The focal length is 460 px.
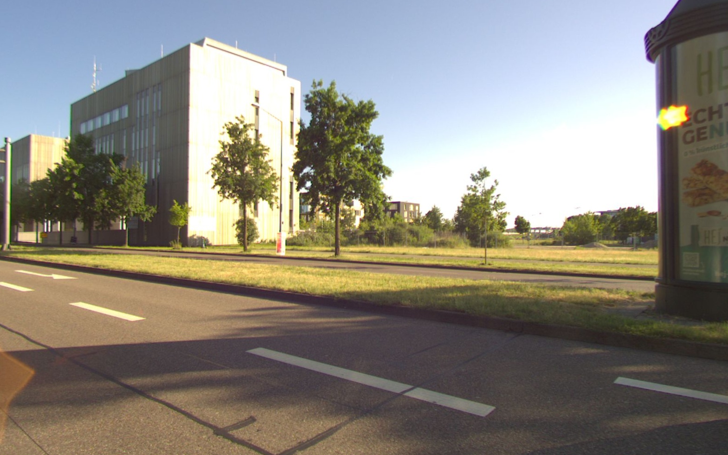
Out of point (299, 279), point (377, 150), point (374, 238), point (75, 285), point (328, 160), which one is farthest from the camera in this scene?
point (374, 238)

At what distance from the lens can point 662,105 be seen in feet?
24.1

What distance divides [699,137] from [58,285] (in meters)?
14.7

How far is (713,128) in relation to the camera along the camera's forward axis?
265 inches

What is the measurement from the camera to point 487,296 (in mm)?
8562

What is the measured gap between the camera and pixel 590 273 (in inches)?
765

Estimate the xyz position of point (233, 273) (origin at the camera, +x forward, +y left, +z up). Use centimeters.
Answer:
(1347, 386, -133)

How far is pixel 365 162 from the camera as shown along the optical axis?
2969 centimetres

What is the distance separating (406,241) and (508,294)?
5196 cm

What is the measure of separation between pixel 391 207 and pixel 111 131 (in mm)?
55783

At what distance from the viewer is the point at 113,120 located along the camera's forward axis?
66879mm

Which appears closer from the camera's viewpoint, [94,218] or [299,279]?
[299,279]

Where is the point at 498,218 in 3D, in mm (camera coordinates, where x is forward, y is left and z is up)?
(23002, -6545, 427)

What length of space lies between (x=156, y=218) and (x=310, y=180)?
36.6 m

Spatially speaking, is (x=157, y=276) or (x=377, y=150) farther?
(x=377, y=150)

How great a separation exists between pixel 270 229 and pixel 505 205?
146 ft

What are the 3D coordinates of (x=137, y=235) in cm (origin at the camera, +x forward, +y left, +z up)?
(6064, 3046, -102)

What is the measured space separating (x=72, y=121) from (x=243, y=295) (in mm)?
83193

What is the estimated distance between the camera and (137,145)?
61.7m

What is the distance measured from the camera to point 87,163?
52.5m

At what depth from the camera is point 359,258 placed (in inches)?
1247

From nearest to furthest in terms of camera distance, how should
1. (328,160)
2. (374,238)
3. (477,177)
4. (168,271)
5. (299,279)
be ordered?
1. (299,279)
2. (168,271)
3. (477,177)
4. (328,160)
5. (374,238)

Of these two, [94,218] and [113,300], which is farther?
[94,218]
